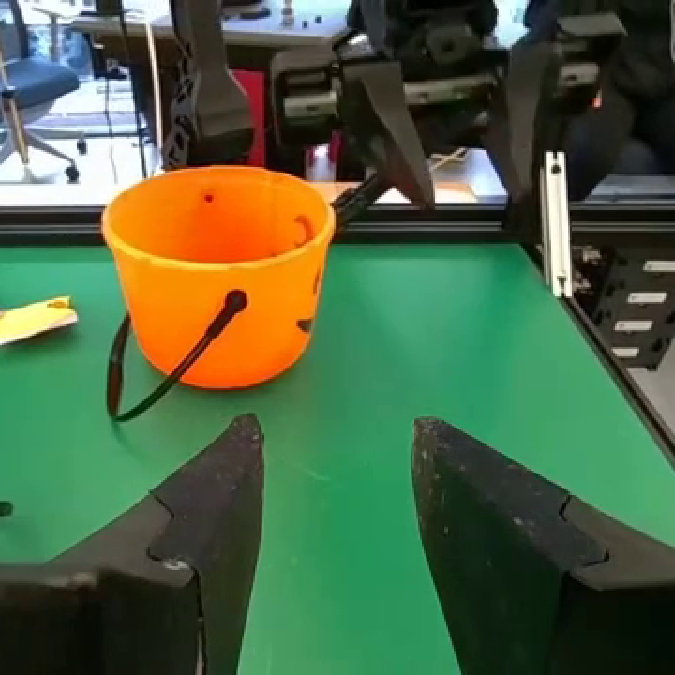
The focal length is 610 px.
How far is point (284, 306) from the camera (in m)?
0.444
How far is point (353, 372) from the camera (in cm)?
52.5
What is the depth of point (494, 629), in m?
0.072
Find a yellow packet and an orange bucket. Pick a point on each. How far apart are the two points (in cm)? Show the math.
Yellow packet: at (21, 321), depth ≈ 54.8 cm
Orange bucket: at (216, 231), depth ≈ 56.2 cm
Difference in the image plane ≈ 19.4 cm
Depth difference = 56.2 − 54.8 = 1.4 cm
Straight-line distance = √(difference in the image plane² + depth difference²) = √(19.4² + 1.4²) = 19.5 cm
